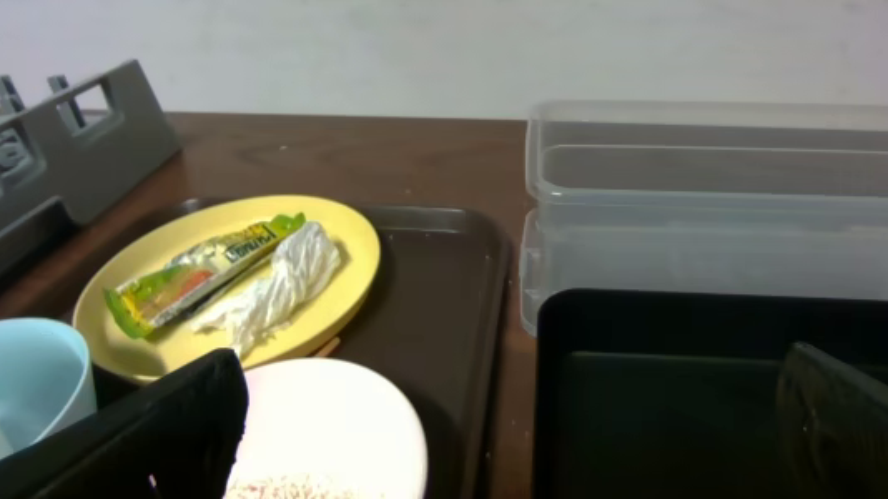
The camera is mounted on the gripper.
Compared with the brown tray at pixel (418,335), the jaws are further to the right in the image.
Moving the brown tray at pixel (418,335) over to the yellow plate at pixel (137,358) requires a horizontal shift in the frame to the left.
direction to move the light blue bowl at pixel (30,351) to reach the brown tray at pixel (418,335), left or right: right
